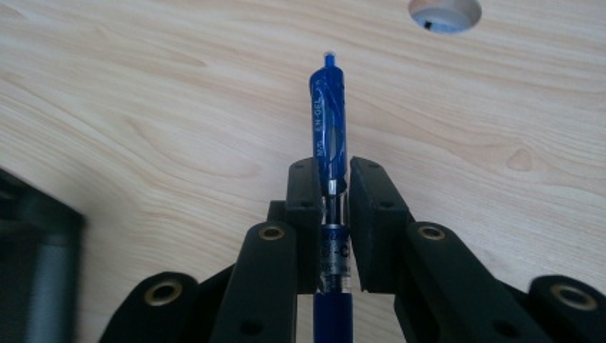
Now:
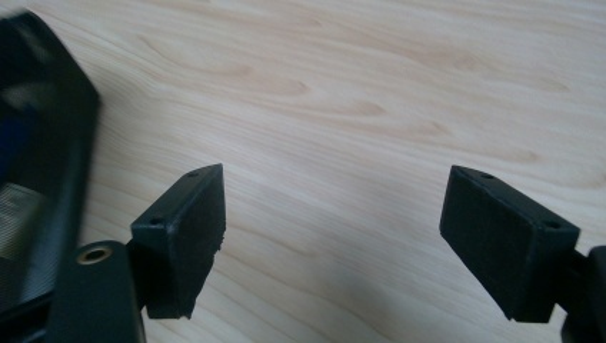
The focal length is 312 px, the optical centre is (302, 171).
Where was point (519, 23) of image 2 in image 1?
[581, 98]
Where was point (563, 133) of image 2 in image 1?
out of view
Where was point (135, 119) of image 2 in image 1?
[127, 243]
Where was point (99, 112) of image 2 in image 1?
[84, 232]
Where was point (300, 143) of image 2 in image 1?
hidden
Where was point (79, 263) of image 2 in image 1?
on the gripper
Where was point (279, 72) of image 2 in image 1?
hidden
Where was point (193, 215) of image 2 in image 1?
on the gripper
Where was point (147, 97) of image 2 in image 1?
[140, 211]
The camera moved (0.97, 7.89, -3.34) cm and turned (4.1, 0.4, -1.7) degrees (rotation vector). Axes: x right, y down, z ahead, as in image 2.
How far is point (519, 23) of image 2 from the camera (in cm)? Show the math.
Match in image 1: (581, 98)
Lens distortion: small
Without the rotation = (581, 98) rotated by (-4.1, -0.4, 1.7) degrees = (575, 130)
Shift in y = 130 − 23 = 107 px
Pixels from centre = 130 − 171 = -41 px
Depth = (focal length × move down − pixels from centre × move ahead) ÷ shift = (312 × 7.89 − (-41) × (-3.34)) ÷ 107 = (2461.68 − 136.94) ÷ 107 = 2324.74 ÷ 107 = 21.7 cm
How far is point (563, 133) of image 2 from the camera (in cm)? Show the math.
Match in image 1: out of view, so can't triangulate
Estimated depth ≈ 17.0 cm
